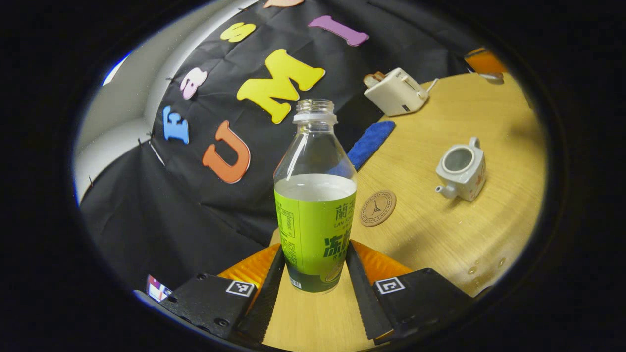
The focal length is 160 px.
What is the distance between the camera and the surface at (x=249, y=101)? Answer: Depth: 23.3 inches.
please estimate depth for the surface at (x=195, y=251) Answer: Around 22.2 inches.
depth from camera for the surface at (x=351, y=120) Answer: 24.0 inches or so.
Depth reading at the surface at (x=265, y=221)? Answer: I'd estimate 31.2 inches.
